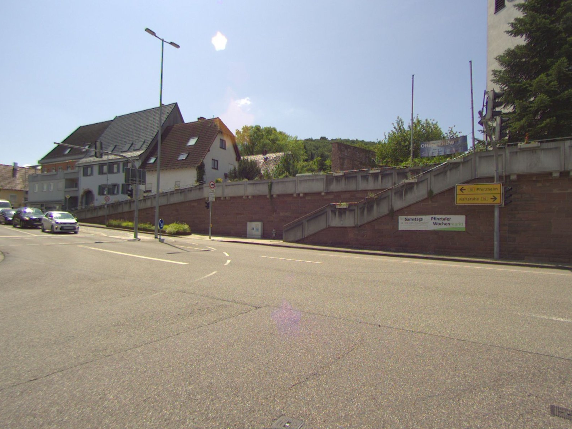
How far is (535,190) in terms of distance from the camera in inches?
679

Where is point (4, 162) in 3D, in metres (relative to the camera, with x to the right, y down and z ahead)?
(-55.44, -9.79, 67.75)

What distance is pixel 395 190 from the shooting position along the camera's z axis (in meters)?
20.9

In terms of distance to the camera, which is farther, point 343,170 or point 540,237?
point 343,170

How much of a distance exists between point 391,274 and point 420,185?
11945 millimetres

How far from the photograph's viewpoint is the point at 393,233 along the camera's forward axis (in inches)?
827

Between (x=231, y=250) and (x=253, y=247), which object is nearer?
(x=231, y=250)

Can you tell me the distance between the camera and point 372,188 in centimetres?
2464

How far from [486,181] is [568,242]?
4.30 meters

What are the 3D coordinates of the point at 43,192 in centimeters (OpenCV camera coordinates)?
(-3895, -331, 5537)

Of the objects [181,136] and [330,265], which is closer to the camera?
[330,265]

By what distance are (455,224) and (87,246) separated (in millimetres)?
18058

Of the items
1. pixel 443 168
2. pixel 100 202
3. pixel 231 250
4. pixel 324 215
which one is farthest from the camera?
pixel 100 202

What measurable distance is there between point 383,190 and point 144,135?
3707 cm

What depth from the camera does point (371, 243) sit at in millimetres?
21763

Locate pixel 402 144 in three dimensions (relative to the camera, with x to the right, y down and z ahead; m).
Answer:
(13.71, -8.00, 42.26)

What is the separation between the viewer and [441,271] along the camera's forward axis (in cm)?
1033

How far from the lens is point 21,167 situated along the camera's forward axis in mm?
69729

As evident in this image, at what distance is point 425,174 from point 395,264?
10.1 metres

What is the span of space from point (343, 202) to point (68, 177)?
4895cm

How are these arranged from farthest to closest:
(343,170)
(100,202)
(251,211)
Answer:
(100,202), (251,211), (343,170)

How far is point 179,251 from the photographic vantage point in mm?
14091

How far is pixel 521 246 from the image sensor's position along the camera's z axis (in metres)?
17.4
